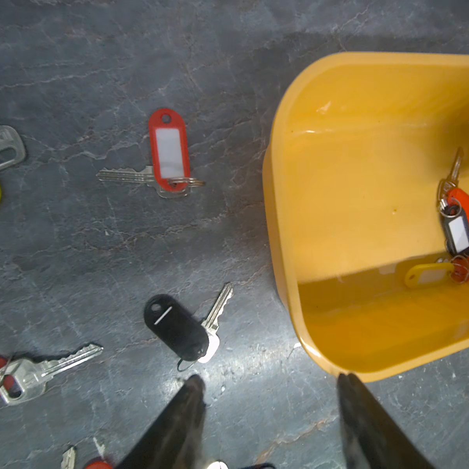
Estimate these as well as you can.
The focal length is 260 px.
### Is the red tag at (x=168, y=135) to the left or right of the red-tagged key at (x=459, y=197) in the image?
left

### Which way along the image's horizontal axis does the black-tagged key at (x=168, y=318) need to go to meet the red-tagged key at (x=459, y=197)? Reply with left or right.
right

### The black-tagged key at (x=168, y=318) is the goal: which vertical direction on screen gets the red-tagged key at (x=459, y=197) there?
down

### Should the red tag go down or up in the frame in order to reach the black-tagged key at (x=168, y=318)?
down

